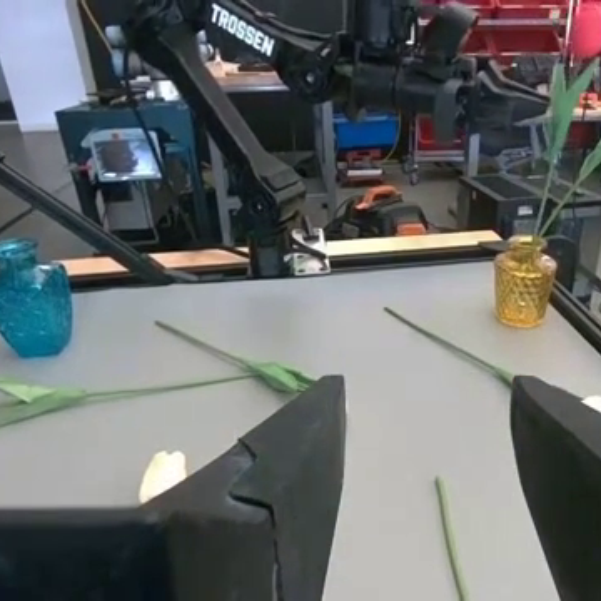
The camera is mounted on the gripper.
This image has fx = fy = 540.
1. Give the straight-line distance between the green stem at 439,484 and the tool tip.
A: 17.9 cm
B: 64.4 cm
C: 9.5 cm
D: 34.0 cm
D
